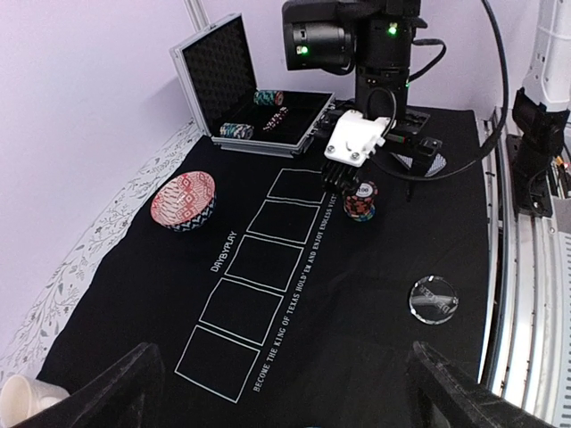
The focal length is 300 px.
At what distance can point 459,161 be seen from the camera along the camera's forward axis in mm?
458

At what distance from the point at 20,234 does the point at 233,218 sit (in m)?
0.427

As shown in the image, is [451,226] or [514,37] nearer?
[451,226]

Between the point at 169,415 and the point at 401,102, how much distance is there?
17.33 inches

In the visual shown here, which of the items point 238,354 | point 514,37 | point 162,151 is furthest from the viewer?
point 162,151

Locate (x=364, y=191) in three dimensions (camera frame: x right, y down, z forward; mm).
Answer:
(112, -26, 407)

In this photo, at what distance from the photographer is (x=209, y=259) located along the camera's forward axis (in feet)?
1.452

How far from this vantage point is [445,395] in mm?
64

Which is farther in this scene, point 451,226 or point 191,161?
point 191,161

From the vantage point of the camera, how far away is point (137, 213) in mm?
549

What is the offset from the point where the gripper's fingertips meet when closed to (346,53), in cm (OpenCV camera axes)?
(5.7, -19.4, 15.3)

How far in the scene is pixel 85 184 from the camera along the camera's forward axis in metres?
0.551

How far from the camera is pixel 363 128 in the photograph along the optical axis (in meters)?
0.274

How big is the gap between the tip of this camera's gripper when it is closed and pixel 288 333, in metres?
0.267

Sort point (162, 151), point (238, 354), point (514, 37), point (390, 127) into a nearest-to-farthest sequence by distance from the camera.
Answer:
point (390, 127), point (238, 354), point (514, 37), point (162, 151)

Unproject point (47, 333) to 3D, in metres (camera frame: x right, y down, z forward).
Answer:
(-0.429, 0.225, 0.409)

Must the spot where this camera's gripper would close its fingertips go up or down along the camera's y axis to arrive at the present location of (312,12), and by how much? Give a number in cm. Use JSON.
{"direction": "up", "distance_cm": 22.8}

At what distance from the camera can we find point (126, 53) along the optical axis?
1.828 feet

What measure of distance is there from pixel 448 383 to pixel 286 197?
0.436m

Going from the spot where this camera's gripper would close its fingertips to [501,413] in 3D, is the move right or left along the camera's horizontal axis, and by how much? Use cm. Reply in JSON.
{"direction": "right", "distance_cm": 5.1}

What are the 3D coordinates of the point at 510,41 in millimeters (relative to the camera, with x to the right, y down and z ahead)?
(467, -345, 434)

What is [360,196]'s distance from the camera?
1.320 ft

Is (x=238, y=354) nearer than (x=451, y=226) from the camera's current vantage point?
Yes

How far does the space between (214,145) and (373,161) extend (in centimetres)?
34.4

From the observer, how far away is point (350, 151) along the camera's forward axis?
0.264 meters

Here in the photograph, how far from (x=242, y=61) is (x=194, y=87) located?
170 mm

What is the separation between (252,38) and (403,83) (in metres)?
0.575
